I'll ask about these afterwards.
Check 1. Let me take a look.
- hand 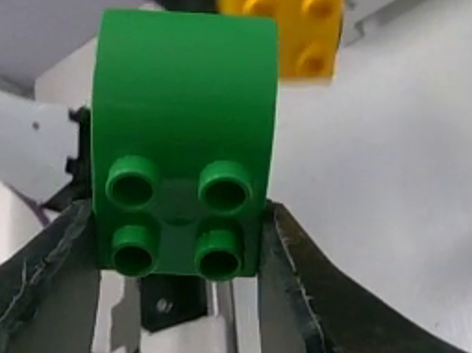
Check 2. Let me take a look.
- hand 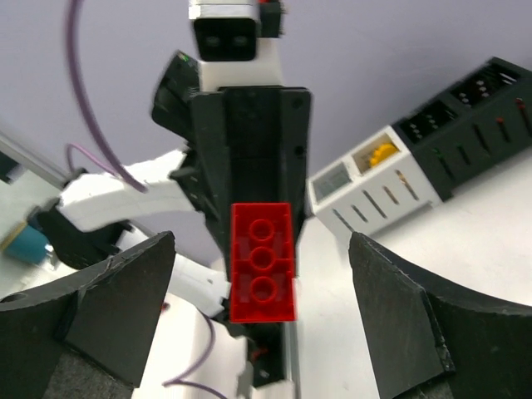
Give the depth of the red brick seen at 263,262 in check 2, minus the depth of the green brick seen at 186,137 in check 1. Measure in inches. 1.9 inches
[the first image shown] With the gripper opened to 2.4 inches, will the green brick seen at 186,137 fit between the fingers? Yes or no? yes
